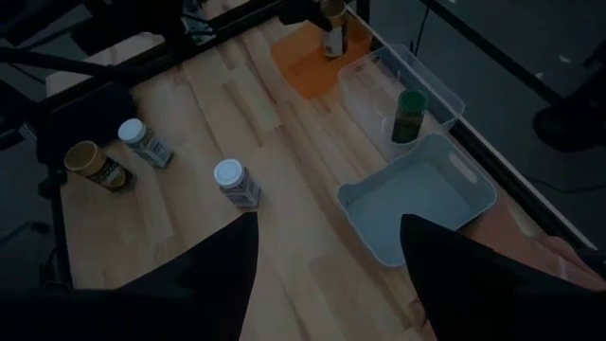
[request] So how far away from us is point (254, 183) in this picture?
[reply] 531 mm
[request] Between point (254, 183) and point (49, 86), how far is it?
[reply] 652 mm
[request] depth from camera for point (49, 86)
[reply] 771 mm
[request] distance from camera to point (268, 111)?
[reply] 648 mm
[request] Give me the range from the camera to point (198, 24).
[reply] 756 mm
[request] How far is it from point (521, 98) over to point (198, 24)?
[reply] 1521 mm
[request] Camera-to-point (331, 88) range?
[reply] 652 mm
[request] Is point (462, 141) less than 420 mm away from where the picture was taken? (Y/N)
[reply] N
